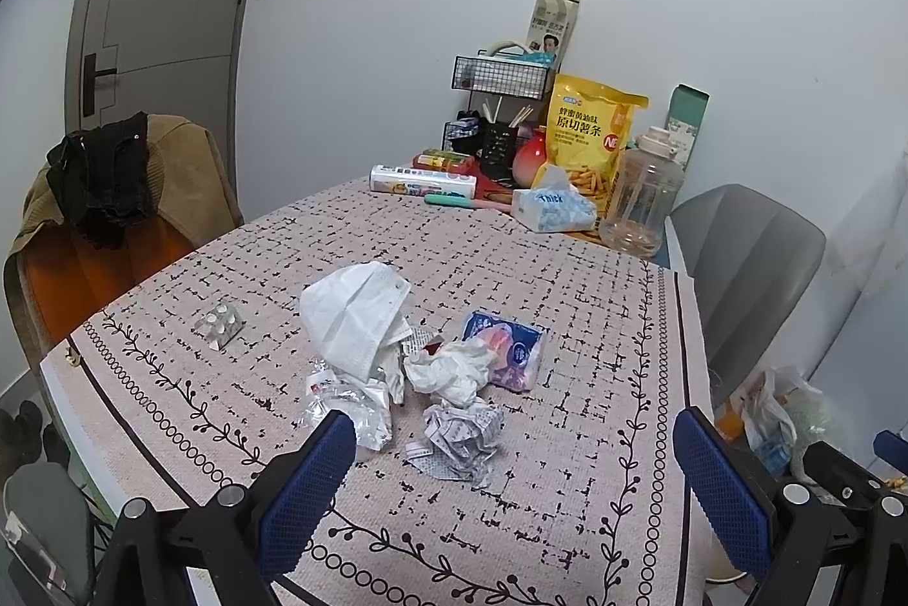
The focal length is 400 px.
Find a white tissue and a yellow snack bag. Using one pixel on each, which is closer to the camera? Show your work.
White tissue: at (456, 372), depth ≈ 29.1 cm
Yellow snack bag: at (589, 116), depth ≈ 76.6 cm
Depths: 29.1 < 76.6
Closer: white tissue
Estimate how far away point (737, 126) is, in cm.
89.0
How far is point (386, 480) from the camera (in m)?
0.25
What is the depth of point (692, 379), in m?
0.42
